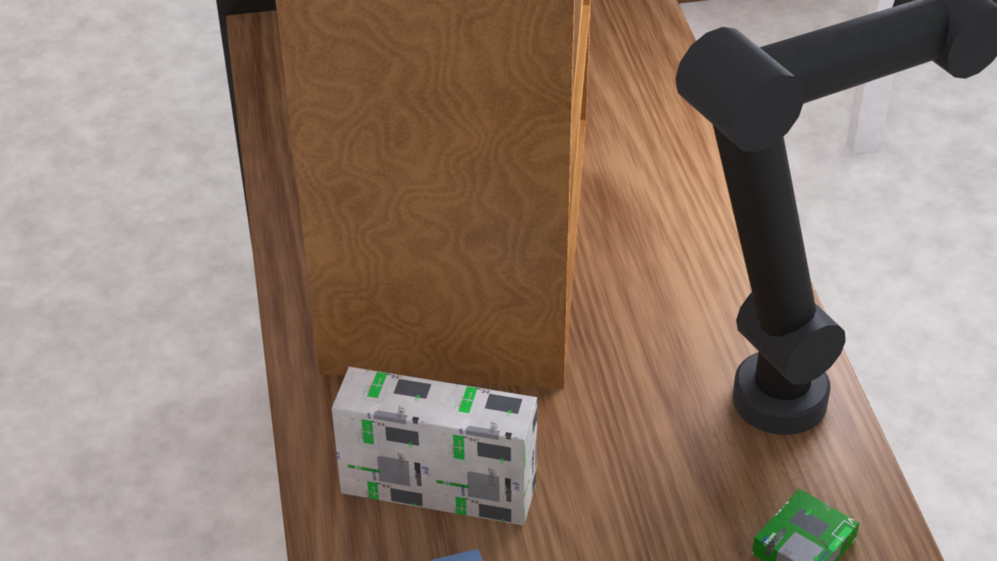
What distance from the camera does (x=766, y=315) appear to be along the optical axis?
1701 millimetres

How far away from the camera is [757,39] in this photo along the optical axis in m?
3.659

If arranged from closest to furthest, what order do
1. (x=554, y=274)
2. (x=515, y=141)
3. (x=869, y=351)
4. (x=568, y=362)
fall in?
(x=515, y=141)
(x=554, y=274)
(x=568, y=362)
(x=869, y=351)

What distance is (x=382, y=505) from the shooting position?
1.732 metres

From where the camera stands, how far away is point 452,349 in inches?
71.93

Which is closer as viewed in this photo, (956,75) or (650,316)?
(956,75)

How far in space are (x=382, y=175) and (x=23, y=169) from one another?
1876 mm

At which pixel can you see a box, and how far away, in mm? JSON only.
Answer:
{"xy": [436, 445], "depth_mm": 1657}

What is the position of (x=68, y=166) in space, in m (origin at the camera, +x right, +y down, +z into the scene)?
(-0.863, -0.228, 3.350)

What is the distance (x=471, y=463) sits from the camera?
1.663 metres

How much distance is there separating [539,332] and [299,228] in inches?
15.99

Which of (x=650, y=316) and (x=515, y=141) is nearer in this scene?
(x=515, y=141)

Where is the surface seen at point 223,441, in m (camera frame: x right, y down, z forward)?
(-0.461, 0.271, 2.802)

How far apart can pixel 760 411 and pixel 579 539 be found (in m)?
0.248

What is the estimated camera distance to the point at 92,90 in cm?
354.2

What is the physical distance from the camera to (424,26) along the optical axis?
5.066 feet

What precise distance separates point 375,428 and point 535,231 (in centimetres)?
25.6

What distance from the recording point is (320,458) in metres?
1.781
